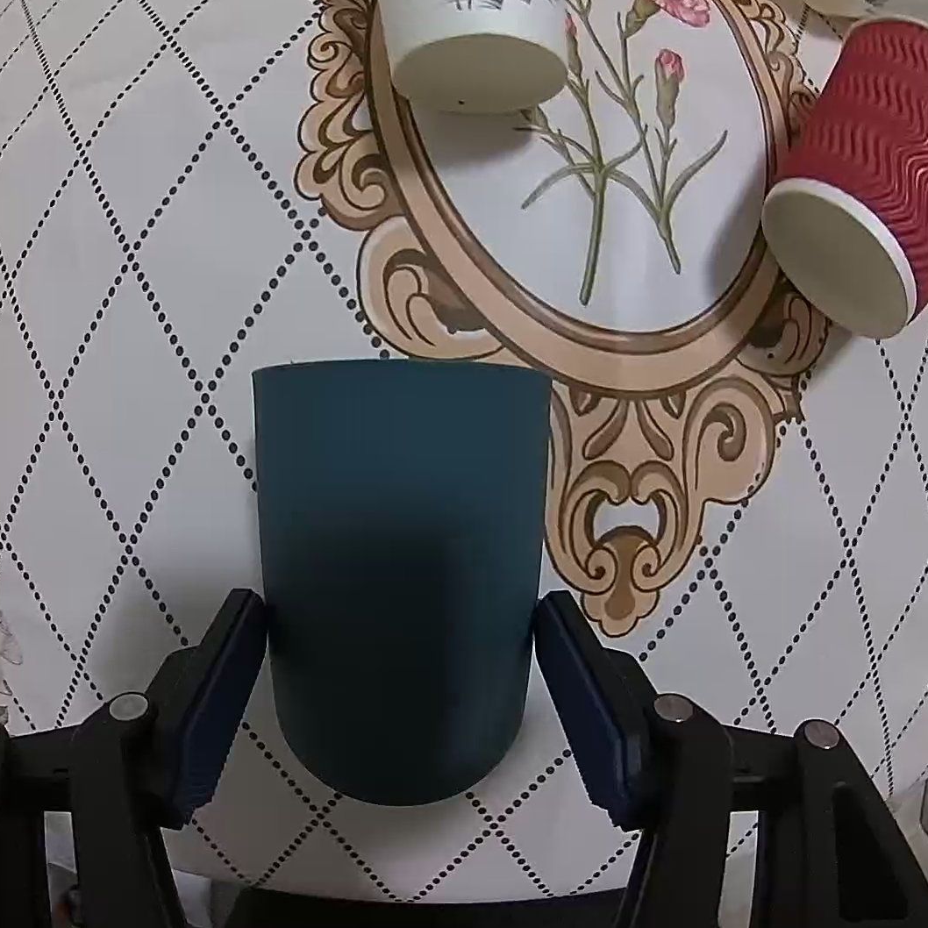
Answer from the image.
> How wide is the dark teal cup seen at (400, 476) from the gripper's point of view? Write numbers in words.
Six centimetres.
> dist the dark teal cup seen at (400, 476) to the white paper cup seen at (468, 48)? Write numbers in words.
Eleven centimetres.
